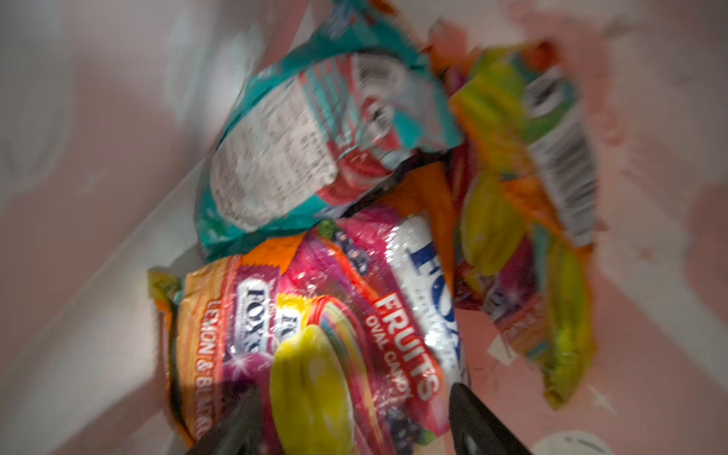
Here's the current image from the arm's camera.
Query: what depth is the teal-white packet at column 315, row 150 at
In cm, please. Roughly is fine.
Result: 11 centimetres
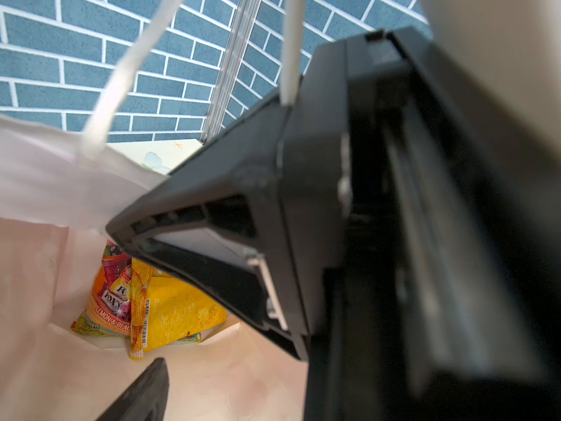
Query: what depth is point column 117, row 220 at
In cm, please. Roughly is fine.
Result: 7 centimetres
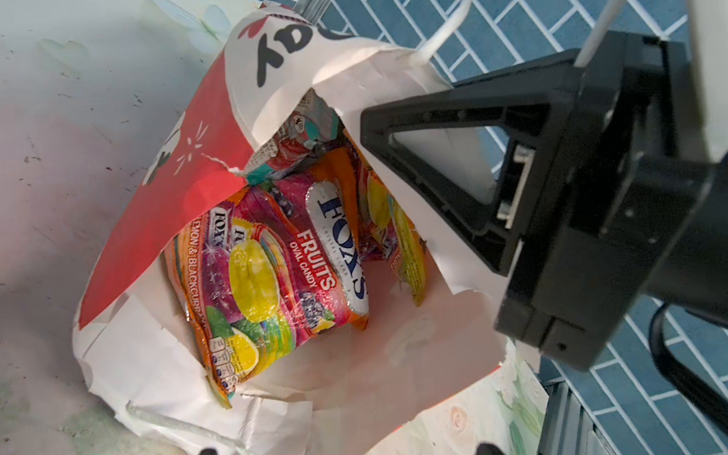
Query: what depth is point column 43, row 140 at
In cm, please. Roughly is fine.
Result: 25 centimetres
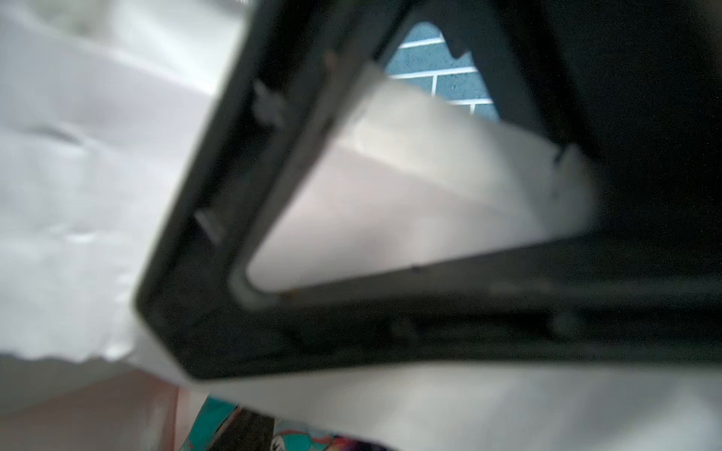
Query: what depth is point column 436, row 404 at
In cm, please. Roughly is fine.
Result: 3 centimetres
